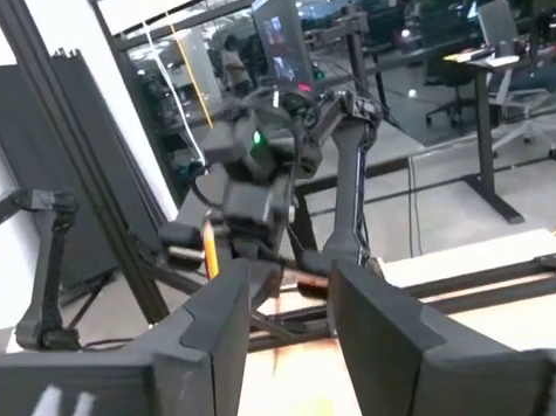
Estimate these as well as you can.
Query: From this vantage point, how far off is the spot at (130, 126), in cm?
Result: Approx. 355.1 centimetres
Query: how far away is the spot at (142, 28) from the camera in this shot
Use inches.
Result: Approx. 141.2 inches
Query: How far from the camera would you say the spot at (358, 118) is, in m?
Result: Approx. 0.652 metres
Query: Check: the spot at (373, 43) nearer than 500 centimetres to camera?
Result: Yes
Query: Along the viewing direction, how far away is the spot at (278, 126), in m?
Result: Approx. 0.403 metres
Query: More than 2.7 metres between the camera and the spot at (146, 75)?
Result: Yes
